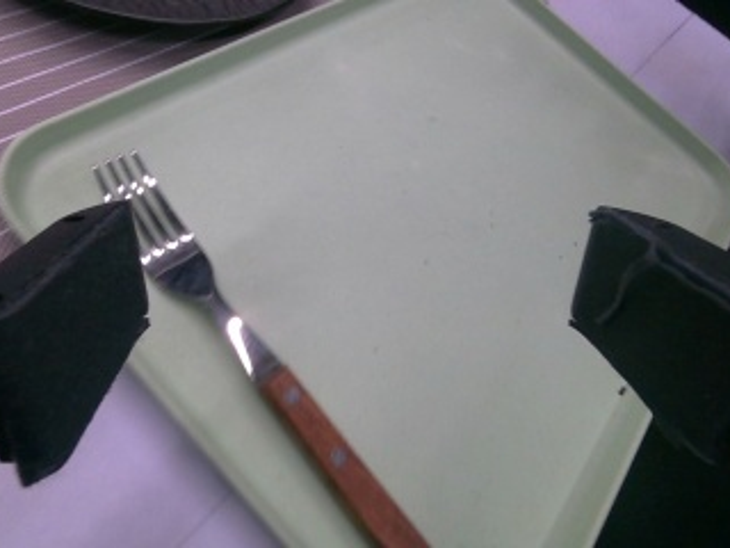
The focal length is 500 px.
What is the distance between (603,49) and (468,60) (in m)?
0.149

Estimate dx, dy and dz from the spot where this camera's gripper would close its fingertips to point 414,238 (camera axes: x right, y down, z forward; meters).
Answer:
(0.027, -0.013, 0.138)

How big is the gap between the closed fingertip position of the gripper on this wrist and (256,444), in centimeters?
10.0

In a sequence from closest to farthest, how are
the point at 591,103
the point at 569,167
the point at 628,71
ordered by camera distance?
the point at 569,167, the point at 591,103, the point at 628,71

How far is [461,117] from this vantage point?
0.301 m

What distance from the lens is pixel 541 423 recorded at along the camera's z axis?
224 millimetres

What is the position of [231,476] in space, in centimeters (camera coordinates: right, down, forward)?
(-4.4, 6.6, 15.9)

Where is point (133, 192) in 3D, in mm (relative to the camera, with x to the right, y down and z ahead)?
(-97, -34, 201)

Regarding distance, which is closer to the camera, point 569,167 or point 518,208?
point 518,208

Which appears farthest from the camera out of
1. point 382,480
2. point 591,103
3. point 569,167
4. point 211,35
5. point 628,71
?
point 628,71

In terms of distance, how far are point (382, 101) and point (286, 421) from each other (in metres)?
0.187

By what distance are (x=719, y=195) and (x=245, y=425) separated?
1.170ft

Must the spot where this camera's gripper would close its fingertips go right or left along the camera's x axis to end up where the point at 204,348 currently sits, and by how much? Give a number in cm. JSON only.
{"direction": "left", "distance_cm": 5.7}

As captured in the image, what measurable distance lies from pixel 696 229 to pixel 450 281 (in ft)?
0.655

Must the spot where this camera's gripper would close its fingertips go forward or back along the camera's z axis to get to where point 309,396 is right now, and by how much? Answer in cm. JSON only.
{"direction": "forward", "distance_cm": 7.2}

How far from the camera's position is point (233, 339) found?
7.44 inches

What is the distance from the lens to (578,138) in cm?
33.4

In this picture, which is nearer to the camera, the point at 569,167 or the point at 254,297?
the point at 254,297

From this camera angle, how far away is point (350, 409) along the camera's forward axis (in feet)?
0.637

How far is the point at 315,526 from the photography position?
17.0 centimetres

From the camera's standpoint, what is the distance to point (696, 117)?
1.344 feet

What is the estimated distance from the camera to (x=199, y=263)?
195 millimetres

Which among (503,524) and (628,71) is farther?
(628,71)

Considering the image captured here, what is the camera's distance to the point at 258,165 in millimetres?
231

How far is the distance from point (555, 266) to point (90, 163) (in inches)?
9.16

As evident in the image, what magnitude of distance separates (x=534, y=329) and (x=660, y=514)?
9.5 cm

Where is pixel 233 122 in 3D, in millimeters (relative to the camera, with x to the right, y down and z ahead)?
(-64, -74, 236)
